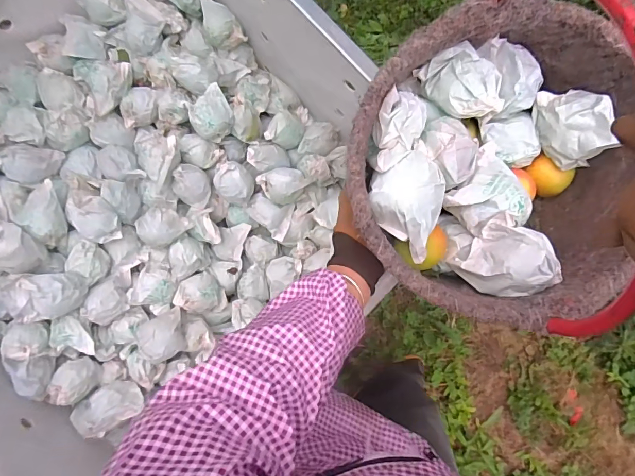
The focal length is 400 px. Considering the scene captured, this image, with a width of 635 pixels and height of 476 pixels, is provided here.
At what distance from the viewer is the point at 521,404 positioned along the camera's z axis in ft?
4.601

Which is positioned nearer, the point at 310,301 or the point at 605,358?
the point at 310,301

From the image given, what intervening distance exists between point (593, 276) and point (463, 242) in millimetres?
158

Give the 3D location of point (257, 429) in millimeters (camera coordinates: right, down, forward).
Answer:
(-44, 144, 304)

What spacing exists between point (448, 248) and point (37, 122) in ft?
3.341

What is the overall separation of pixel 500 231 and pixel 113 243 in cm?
88.7

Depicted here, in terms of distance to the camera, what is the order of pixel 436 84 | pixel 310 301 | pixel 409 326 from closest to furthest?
pixel 310 301
pixel 436 84
pixel 409 326

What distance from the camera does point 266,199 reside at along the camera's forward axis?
1.051 meters

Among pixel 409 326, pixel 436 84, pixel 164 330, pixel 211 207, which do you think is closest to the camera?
pixel 436 84

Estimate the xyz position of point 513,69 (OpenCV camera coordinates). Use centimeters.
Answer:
(25.4, -21.8, 50.4)

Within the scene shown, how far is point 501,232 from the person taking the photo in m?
0.510

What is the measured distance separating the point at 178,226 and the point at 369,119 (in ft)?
2.315

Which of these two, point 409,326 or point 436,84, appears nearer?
point 436,84

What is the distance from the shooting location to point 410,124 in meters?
0.482

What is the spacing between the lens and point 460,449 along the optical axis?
4.497ft

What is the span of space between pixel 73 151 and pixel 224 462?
1003mm

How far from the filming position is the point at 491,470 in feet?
4.600

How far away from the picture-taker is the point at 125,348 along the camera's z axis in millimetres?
1020

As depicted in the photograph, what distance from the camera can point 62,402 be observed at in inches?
37.53

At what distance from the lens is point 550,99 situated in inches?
21.31

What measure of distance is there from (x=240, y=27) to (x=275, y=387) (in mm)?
957

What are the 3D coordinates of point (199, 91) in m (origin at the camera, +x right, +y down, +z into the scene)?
(-0.291, -0.365, 1.003)

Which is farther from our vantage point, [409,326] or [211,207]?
[409,326]
